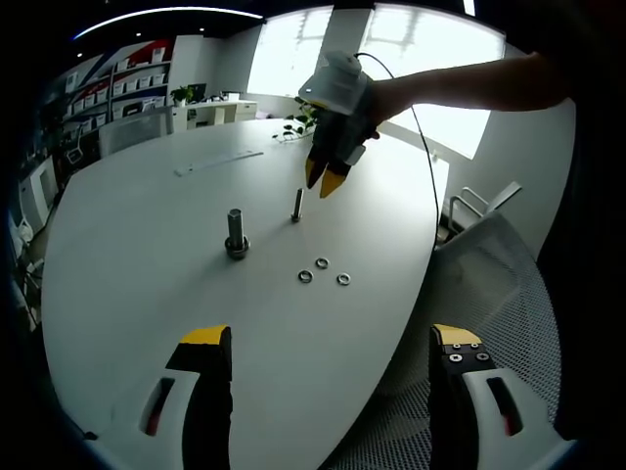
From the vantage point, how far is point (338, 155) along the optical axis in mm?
260

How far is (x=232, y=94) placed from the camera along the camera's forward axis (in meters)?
2.71

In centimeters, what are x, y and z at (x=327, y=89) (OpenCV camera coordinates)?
(0.4, -16.5, 18.4)

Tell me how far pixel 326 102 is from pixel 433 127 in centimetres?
248.0

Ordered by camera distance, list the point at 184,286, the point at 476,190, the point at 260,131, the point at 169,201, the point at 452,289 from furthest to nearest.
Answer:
the point at 476,190, the point at 260,131, the point at 169,201, the point at 452,289, the point at 184,286

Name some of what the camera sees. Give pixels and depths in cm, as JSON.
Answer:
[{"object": "large upright bolt", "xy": [236, 234], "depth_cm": 24.9}, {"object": "small upright bolt", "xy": [298, 206], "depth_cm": 34.8}]

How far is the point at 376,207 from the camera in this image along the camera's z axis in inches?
18.79

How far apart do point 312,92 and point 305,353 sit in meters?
0.28

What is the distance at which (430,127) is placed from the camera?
1.97 meters

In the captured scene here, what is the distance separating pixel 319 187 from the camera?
49.2cm

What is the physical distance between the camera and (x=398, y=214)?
472 mm

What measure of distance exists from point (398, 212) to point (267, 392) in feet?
1.50

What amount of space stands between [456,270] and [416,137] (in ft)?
7.95

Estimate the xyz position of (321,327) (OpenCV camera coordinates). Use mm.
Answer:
(-2, 98, 218)

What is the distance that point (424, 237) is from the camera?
0.42m

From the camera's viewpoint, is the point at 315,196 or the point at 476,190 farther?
the point at 476,190

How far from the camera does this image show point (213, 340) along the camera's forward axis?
0.08 m

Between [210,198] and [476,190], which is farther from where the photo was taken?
[476,190]
